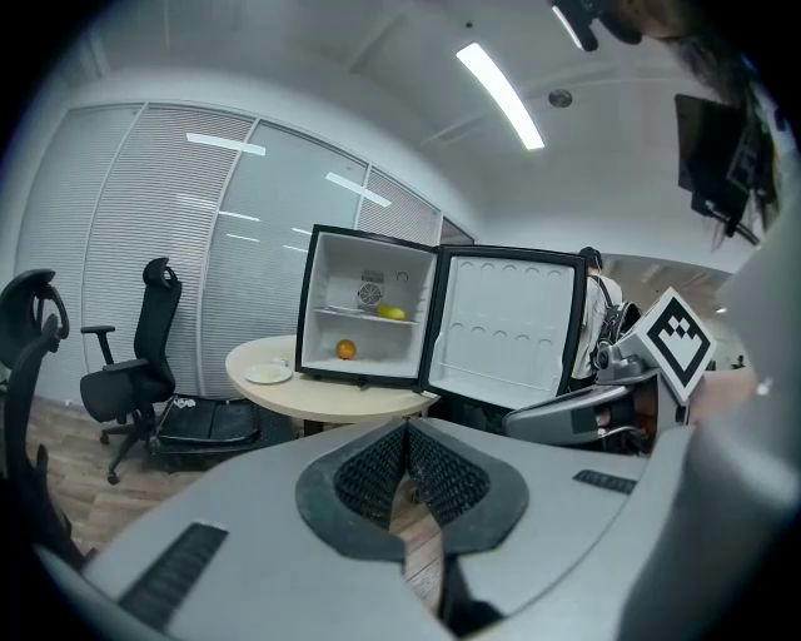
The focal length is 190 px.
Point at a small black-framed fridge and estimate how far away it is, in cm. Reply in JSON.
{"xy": [488, 328], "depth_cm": 48.3}
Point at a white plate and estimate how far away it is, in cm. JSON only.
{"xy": [265, 372], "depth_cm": 50.9}
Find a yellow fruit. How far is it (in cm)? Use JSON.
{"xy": [384, 311], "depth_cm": 69.9}
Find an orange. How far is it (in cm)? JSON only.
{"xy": [346, 348], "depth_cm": 64.0}
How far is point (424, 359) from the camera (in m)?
0.571
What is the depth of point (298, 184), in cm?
118.9
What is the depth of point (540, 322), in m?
0.416
